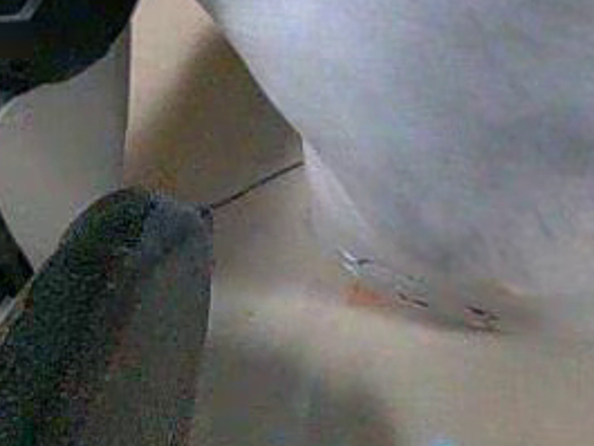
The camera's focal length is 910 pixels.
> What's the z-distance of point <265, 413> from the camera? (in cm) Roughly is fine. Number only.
59
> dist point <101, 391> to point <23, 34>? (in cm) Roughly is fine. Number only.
27
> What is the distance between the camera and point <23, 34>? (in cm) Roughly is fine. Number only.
32
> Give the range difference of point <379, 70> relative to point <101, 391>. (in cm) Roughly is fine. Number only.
20
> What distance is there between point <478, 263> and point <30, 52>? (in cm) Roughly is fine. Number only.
18
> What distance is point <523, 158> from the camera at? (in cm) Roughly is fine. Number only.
29
